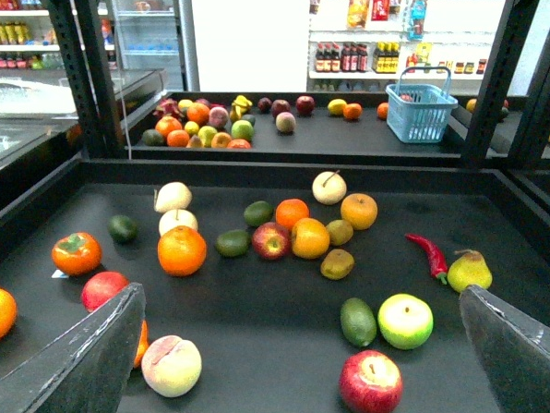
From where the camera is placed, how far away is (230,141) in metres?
1.278

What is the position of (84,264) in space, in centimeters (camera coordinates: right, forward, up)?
(-37.4, 70.9, -11.4)

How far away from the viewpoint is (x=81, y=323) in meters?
0.078

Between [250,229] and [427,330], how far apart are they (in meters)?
0.455

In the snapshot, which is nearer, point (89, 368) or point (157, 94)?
point (89, 368)

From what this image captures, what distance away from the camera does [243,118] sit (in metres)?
1.615

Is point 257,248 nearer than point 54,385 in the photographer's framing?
No

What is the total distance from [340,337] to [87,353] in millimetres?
579

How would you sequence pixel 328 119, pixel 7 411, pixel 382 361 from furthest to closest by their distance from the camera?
pixel 328 119 > pixel 382 361 > pixel 7 411

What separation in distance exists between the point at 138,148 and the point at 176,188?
1.016 feet

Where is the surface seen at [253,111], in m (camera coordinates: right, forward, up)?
(-0.106, 1.782, 0.458)

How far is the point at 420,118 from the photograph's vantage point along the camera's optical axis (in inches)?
54.30

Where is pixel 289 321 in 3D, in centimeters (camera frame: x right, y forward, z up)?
(2.4, 63.2, -20.0)

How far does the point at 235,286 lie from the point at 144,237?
27.6 cm

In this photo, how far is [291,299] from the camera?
678 millimetres

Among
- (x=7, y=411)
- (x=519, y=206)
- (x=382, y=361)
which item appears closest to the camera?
(x=7, y=411)

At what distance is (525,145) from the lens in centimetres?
105.6

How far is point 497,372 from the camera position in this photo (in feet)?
0.286

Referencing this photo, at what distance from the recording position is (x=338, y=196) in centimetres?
97.1

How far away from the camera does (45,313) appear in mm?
643

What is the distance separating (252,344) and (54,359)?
55.8cm

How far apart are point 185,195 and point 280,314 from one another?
1.358 ft

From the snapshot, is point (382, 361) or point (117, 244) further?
point (117, 244)
